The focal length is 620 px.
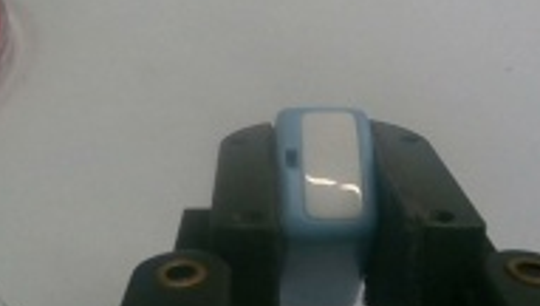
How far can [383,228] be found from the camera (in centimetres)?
8.6

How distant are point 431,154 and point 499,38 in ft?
0.565

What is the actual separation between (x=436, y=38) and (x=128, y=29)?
12.0 centimetres

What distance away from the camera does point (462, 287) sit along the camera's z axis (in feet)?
0.247

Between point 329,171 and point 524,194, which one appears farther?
point 524,194

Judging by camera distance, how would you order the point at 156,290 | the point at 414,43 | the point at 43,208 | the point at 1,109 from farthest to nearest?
the point at 414,43 > the point at 1,109 > the point at 43,208 > the point at 156,290

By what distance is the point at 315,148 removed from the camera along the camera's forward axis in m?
0.093

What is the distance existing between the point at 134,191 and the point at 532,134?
0.453 ft

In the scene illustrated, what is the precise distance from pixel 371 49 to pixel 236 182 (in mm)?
164

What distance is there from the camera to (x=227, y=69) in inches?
8.90

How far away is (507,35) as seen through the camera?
0.245m

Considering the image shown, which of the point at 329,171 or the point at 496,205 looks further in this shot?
the point at 496,205

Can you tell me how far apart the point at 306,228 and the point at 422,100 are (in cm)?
14.7

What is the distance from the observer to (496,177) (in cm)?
20.5

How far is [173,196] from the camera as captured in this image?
194 mm

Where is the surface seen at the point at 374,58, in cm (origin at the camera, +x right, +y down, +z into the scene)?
(4.0, -3.6, 23.4)

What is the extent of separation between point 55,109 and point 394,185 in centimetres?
15.9

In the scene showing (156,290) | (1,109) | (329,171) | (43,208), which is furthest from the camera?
(1,109)

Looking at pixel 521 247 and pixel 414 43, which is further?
pixel 414 43

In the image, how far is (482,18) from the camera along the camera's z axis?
0.820ft

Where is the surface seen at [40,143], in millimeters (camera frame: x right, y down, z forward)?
(-76, -3, 203)

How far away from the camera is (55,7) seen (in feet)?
0.792

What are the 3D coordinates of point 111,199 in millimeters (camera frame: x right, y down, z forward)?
(-49, 14, 192)
